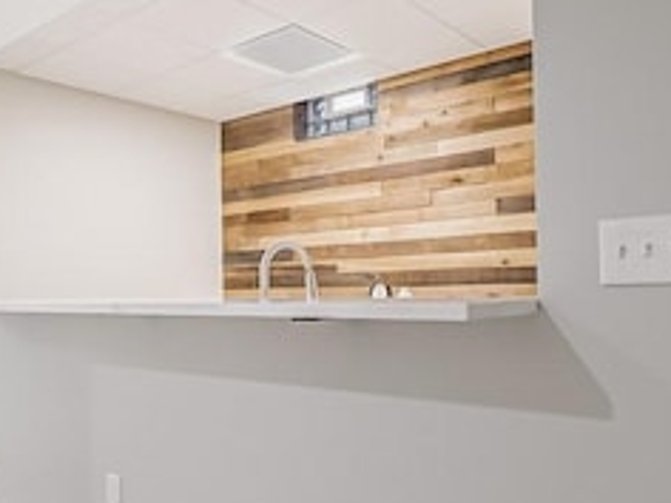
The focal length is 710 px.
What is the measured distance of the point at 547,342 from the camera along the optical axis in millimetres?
1501

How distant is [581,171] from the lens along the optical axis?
148 cm

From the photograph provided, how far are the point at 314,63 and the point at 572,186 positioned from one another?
318 cm

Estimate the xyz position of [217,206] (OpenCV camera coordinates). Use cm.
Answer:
(-95, -37, 599)

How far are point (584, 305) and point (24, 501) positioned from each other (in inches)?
106

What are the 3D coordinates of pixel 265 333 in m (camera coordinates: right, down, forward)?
(-0.19, 0.24, 2.07)

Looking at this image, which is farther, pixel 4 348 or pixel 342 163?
pixel 342 163

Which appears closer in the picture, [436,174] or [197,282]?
[436,174]

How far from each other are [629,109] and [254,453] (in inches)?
55.2

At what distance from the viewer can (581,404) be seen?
1447 millimetres

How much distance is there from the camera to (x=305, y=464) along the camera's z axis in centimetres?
198

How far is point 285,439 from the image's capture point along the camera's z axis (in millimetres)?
2030

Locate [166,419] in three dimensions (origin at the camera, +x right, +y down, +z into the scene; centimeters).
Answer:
(-56, 57, 241)

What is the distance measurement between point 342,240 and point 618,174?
3709 millimetres

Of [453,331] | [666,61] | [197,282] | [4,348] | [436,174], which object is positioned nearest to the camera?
[666,61]

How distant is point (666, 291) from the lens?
1.35 m

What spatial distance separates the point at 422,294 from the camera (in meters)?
4.57

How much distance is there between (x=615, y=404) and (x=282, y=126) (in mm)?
4452

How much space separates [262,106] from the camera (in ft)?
18.2

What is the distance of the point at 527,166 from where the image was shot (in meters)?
4.11

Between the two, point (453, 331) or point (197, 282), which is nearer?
point (453, 331)

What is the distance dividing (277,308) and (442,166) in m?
2.98

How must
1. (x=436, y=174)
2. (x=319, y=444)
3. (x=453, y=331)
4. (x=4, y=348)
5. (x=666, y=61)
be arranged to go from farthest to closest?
(x=436, y=174), (x=4, y=348), (x=319, y=444), (x=453, y=331), (x=666, y=61)
